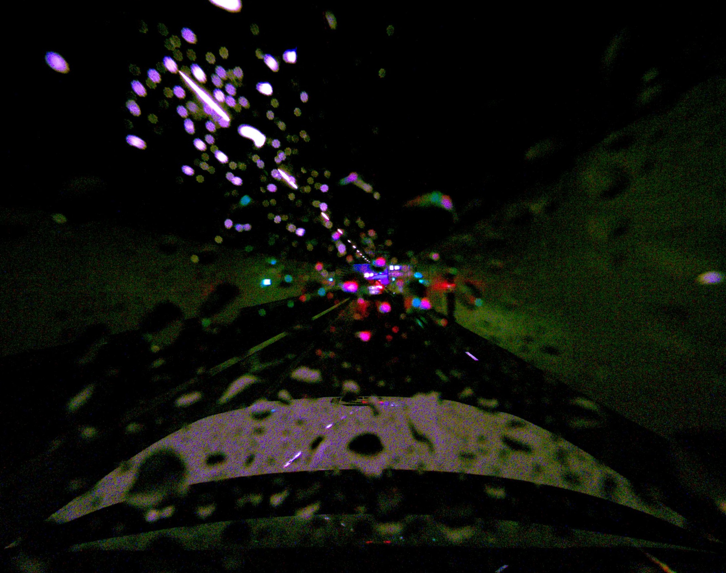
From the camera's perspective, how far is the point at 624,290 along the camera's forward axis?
343cm

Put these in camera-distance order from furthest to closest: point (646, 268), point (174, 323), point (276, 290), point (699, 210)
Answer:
point (276, 290) > point (174, 323) > point (646, 268) > point (699, 210)

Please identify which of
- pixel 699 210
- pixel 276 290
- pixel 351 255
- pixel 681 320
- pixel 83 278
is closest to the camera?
pixel 699 210

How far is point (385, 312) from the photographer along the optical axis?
14481 millimetres

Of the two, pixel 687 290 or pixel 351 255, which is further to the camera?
pixel 351 255

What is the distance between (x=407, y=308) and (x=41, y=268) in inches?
548

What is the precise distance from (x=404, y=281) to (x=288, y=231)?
38.3 feet

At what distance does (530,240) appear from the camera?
17.7 ft

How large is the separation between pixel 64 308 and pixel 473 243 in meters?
10.1

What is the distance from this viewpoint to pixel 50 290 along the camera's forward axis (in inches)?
272

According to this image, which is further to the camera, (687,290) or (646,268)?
(646,268)

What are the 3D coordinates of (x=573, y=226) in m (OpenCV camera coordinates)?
(2.71, -0.77, 4.18)

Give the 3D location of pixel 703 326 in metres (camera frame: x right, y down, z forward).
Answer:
(2.73, 0.31, 2.66)

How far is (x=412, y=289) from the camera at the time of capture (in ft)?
76.5

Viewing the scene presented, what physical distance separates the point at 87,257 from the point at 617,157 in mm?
10618

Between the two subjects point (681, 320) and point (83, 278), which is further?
point (83, 278)

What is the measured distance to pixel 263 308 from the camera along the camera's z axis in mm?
16028

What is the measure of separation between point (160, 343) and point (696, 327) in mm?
8746

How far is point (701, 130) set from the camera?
256cm

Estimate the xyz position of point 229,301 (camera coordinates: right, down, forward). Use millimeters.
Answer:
(-6378, 706, 14961)

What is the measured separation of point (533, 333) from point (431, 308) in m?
9.85

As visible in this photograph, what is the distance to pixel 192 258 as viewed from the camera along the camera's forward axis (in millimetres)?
12097

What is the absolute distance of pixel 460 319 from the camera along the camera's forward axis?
10.4 metres
